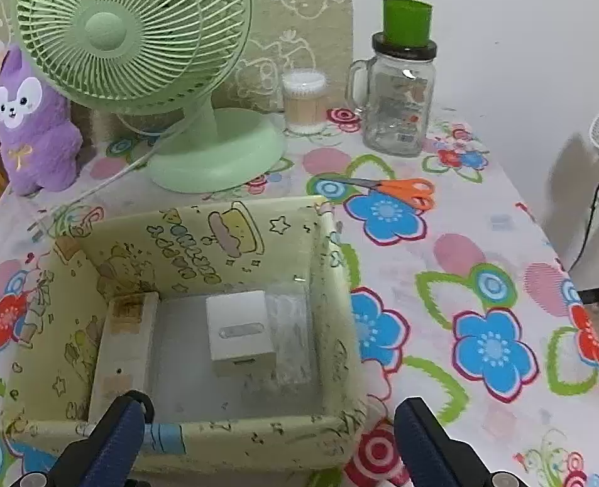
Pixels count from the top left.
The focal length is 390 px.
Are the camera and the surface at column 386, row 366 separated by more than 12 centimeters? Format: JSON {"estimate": true}
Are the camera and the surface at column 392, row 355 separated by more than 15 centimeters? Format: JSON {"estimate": true}
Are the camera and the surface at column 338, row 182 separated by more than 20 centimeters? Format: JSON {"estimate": true}
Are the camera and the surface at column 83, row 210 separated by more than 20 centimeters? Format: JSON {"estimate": true}
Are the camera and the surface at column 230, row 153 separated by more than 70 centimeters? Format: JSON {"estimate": false}
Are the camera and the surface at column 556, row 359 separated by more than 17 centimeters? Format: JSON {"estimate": true}
